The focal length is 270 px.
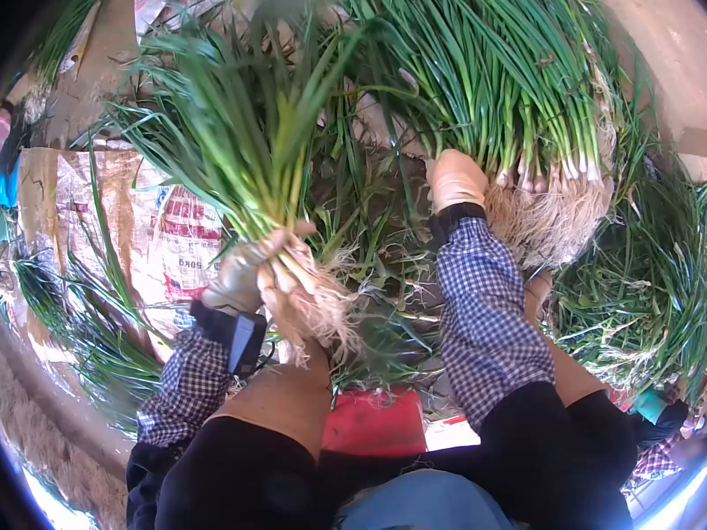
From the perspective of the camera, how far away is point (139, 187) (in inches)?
15.23

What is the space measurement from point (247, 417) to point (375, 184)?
0.371m

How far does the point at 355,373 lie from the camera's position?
18.63 inches

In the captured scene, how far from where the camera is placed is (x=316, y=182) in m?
0.436

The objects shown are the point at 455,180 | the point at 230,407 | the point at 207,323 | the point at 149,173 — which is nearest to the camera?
the point at 230,407

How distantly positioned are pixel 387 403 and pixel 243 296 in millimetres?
395

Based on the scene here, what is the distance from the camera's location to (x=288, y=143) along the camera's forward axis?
1.011ft

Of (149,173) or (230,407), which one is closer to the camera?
(230,407)

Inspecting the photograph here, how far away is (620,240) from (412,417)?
2.178 feet

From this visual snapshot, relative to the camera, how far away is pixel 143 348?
0.473 meters

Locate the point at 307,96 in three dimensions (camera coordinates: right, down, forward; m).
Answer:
(-0.066, -0.224, 0.310)

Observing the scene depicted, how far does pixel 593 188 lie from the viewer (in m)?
0.252

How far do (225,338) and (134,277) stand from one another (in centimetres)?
34.3

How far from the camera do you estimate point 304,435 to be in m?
0.209

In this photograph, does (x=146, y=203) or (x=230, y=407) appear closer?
(x=230, y=407)

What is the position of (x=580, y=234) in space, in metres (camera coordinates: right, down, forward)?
(0.355, -0.049, 0.317)

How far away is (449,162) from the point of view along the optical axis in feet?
1.092

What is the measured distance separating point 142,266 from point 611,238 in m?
1.054

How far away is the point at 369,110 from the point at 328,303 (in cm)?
33.2

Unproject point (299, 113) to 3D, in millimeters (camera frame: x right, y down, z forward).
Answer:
(-74, -196, 311)

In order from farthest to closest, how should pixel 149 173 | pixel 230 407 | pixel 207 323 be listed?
pixel 149 173 → pixel 207 323 → pixel 230 407

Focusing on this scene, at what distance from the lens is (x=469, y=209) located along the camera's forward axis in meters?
0.305
